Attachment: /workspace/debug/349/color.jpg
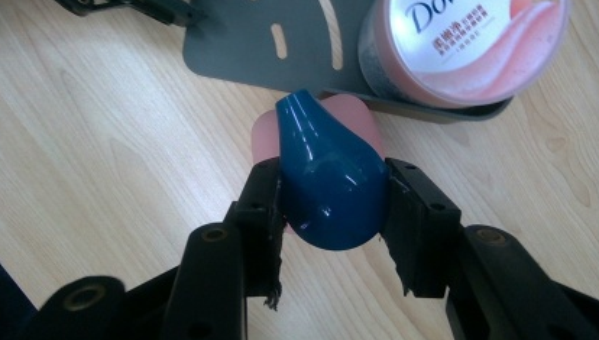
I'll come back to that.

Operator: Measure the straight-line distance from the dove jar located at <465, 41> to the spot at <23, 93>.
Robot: 29.3 cm
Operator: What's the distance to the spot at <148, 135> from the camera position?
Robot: 23.2 cm
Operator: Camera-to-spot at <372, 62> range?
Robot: 19.5 cm
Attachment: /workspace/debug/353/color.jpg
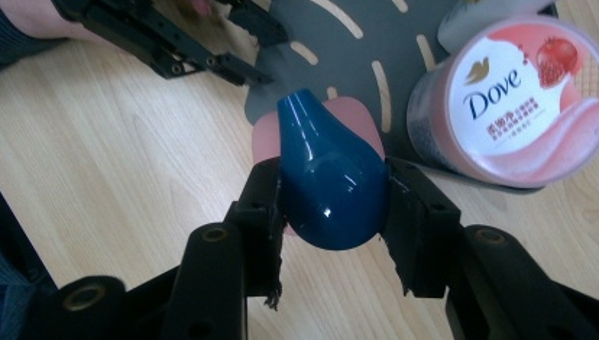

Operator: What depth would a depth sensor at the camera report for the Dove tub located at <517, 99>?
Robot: 17.5 cm
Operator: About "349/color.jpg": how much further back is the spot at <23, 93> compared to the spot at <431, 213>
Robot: 15.3 cm
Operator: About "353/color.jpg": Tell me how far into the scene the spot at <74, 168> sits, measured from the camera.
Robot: 25.2 cm
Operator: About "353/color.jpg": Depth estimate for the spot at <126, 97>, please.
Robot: 24.9 cm
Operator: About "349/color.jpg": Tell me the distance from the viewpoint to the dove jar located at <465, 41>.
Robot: 16.1 cm
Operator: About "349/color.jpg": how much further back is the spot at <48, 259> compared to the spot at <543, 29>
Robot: 8.0 cm
